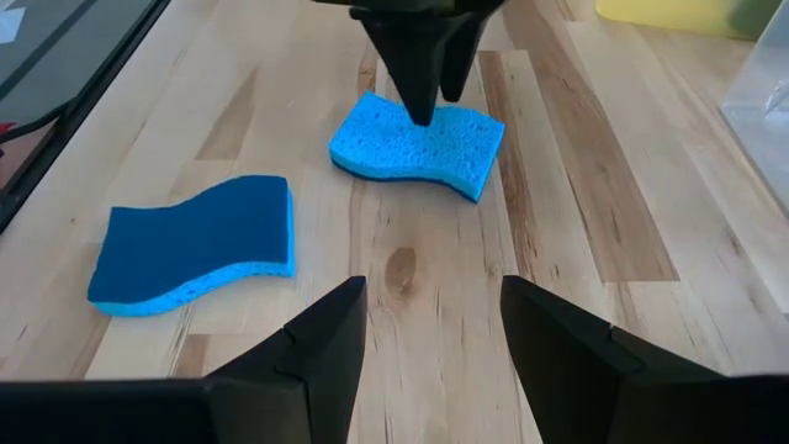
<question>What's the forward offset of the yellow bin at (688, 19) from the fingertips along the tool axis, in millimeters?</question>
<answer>301 mm</answer>
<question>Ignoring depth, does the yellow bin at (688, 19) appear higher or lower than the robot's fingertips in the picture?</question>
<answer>higher</answer>
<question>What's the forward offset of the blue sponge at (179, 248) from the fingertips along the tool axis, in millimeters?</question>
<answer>105 mm</answer>
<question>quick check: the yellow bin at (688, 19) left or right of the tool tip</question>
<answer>right</answer>
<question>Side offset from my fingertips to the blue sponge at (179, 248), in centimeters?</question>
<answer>left by 13.4 cm</answer>
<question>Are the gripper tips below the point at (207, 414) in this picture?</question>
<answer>no</answer>
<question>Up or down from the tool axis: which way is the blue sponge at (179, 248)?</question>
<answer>down</answer>
